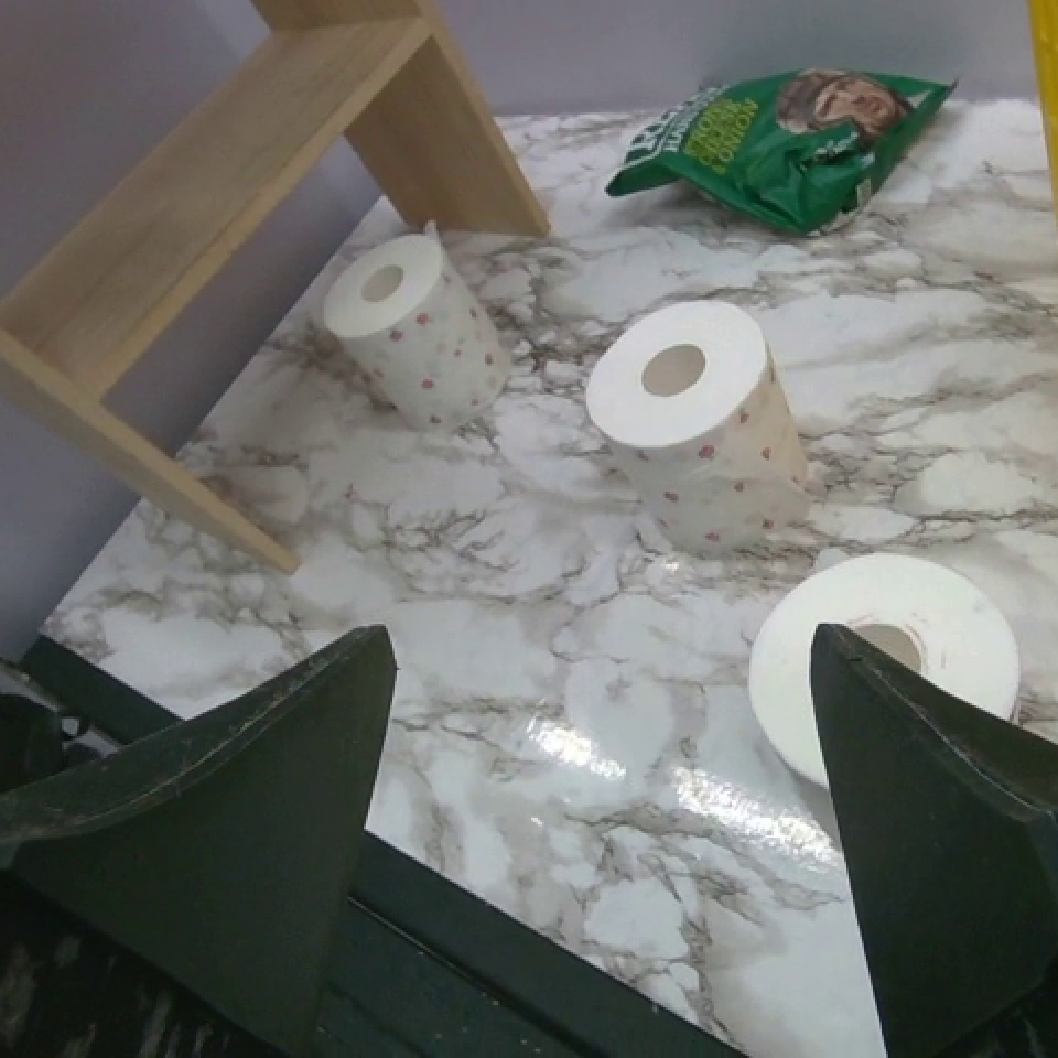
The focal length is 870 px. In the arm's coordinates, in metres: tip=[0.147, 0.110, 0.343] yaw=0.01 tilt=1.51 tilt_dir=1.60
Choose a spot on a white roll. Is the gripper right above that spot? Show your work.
White roll: pixel (686, 402)
Where the gripper would land: (875, 969)
Offset right in the image ≈ -0.039 m
Offset up in the image ≈ 0.267 m
Image right, in the arm's axes = (cos(yaw), sin(yaw)) = (cos(0.01), sin(0.01)) = (1.000, 0.010)
Image up, in the arm's axes = (-sin(yaw), cos(yaw)) = (-0.010, 1.000)
Move = offset right × image right + offset up × image up = -0.039 × (1.000, 0.010) + 0.267 × (-0.010, 1.000) = (-0.042, 0.267) m
Target = tip + move = (0.147, 0.110) + (-0.042, 0.267) = (0.105, 0.377) m
Distance to move = √((-0.042)² + 0.267²) = 0.270 m
Lined up (within 0.02 m)? 0.270 ≥ 0.02, so no
